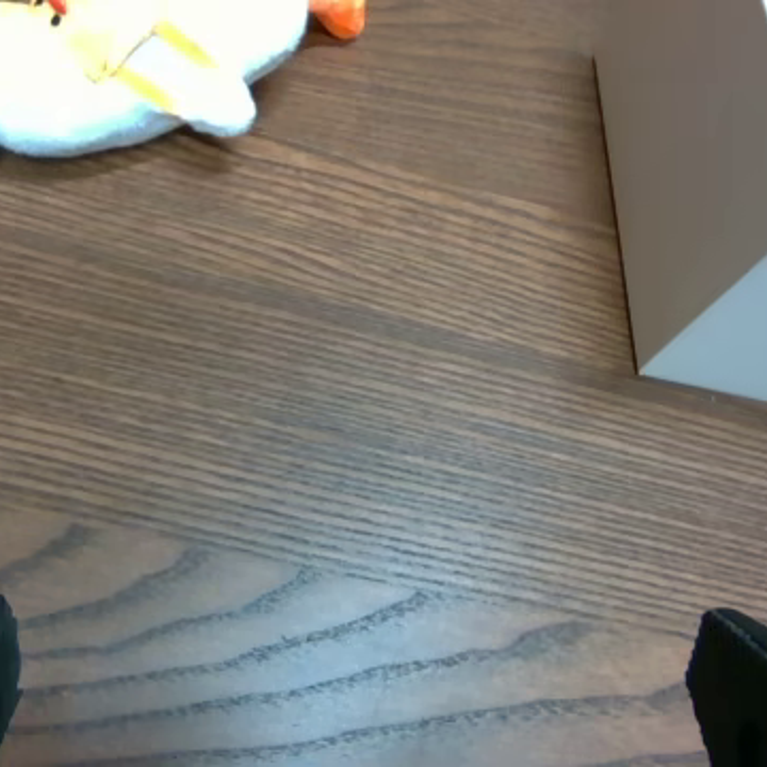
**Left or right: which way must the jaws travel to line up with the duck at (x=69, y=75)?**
Left.

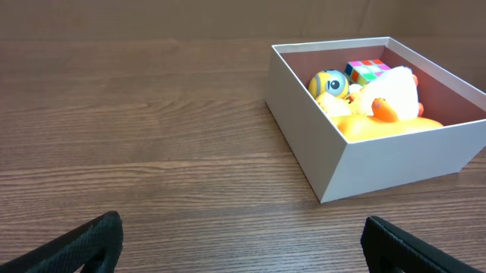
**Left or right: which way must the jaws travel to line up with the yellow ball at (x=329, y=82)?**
Right.

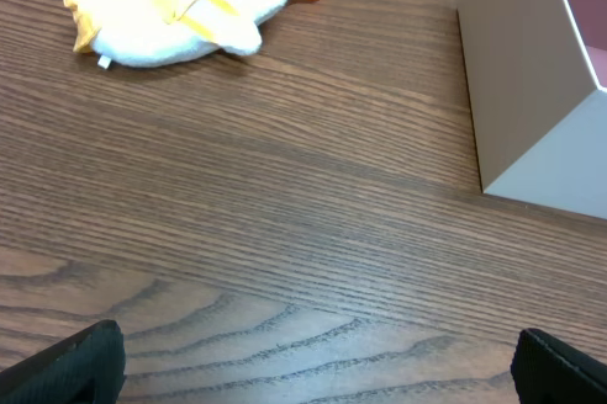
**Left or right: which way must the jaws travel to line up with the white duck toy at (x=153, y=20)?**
Left.

